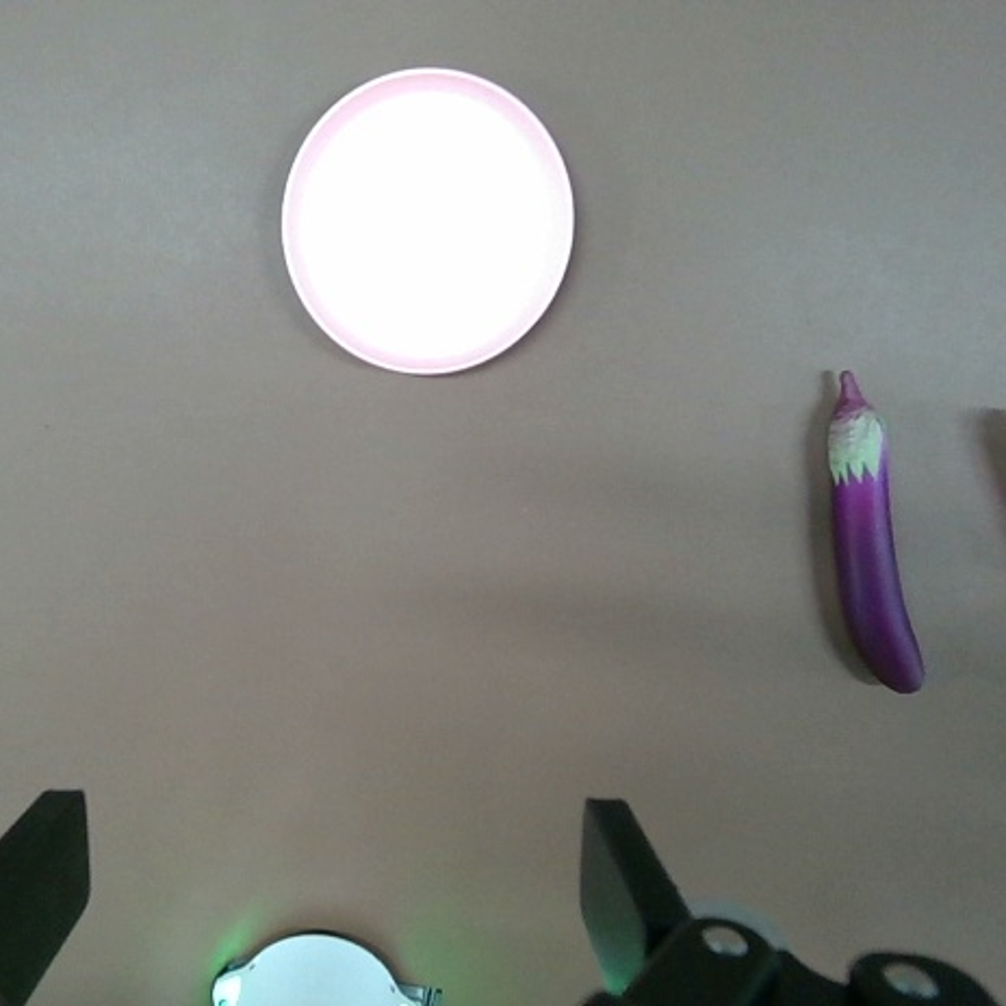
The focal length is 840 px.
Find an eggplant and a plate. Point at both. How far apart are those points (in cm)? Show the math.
Eggplant: at (866, 551), depth ≈ 60.1 cm
Plate: at (428, 215), depth ≈ 58.4 cm
Offset in the image plane ≈ 39.4 cm
Depth offset = 60.1 - 58.4 = 1.7 cm
Straight-line distance = sqrt(offset in the image plane^2 + depth offset^2) = sqrt(39.4^2 + 1.7^2) = 39.4 cm
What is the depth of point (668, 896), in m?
0.117
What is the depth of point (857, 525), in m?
0.598
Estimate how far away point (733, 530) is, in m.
0.635
